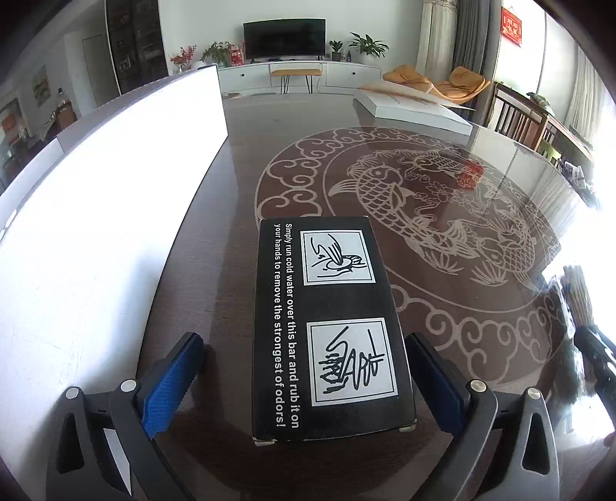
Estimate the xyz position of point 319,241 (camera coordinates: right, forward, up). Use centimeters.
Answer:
(0.9, 11.7, 1.3)

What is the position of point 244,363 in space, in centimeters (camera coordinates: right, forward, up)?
(-3.0, 11.3, -4.9)

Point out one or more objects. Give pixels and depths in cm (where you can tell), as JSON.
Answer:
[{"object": "tall white box", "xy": [115, 192], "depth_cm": 8.7}, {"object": "black carton", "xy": [331, 327], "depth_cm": 9.0}, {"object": "dark glass table", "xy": [238, 162]}]

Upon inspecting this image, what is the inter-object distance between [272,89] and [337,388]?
110.19 inches

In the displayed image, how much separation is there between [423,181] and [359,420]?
223mm

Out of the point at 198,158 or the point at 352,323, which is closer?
the point at 352,323

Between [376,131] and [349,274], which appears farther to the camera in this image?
[376,131]

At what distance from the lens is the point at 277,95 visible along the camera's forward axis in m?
0.400

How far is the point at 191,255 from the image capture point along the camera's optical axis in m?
0.153

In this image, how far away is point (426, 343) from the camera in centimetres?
9.3

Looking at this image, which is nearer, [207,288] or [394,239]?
[207,288]

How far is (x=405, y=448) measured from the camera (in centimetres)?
8.4

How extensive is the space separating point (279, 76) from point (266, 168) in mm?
2565

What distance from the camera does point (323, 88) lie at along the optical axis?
6.627 ft

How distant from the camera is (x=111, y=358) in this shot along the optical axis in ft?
0.271

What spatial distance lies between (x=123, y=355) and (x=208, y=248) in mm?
92

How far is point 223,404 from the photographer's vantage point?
3.92 inches

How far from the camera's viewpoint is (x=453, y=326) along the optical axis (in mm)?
121
